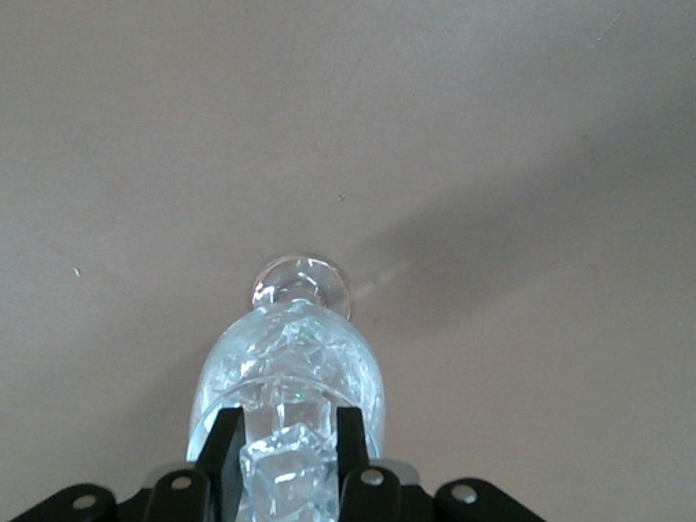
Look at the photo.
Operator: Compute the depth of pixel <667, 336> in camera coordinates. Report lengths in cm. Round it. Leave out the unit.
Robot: 38
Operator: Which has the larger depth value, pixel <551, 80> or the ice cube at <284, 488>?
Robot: pixel <551, 80>
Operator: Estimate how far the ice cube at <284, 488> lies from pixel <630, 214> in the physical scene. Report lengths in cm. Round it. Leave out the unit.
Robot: 32
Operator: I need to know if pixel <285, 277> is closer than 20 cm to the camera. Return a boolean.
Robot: false
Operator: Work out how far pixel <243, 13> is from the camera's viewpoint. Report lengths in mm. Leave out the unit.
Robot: 328
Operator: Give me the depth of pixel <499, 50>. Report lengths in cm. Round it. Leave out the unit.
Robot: 34
